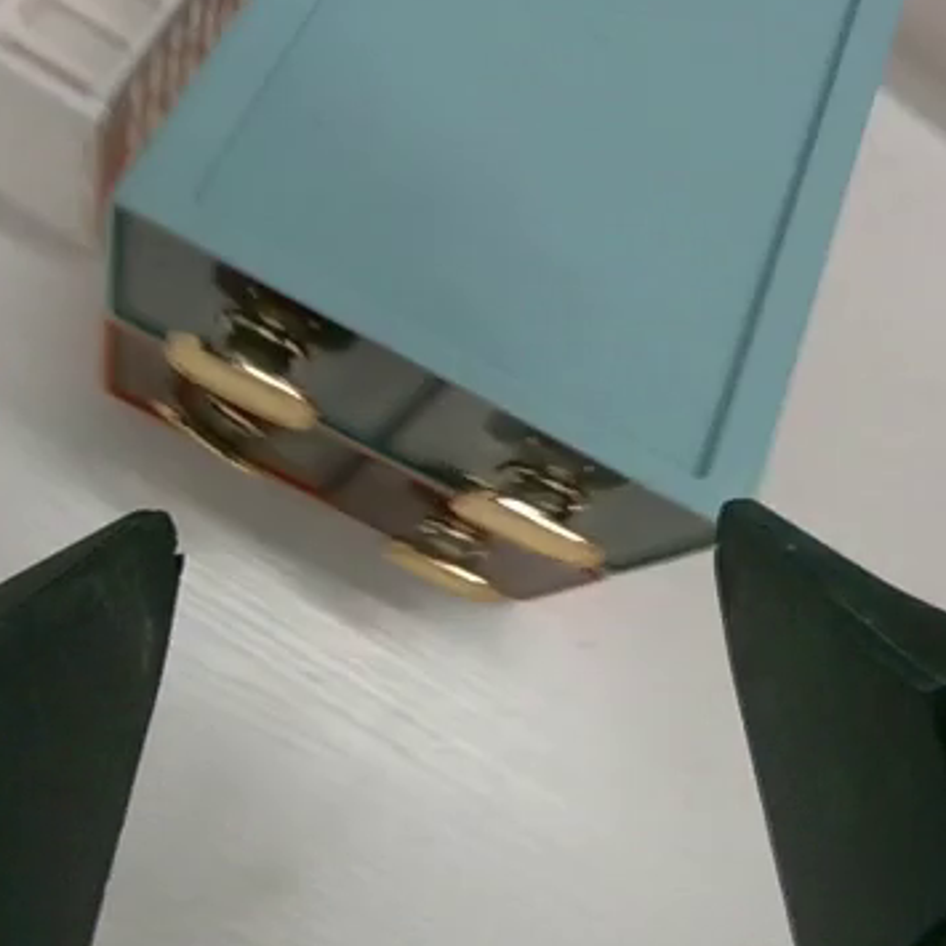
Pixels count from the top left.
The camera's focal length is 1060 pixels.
the teal drawer box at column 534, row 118 L-R distance from jaws (cm) = right: 2
remaining stroke from the gripper tips to the teal drawer box (cm) = 14
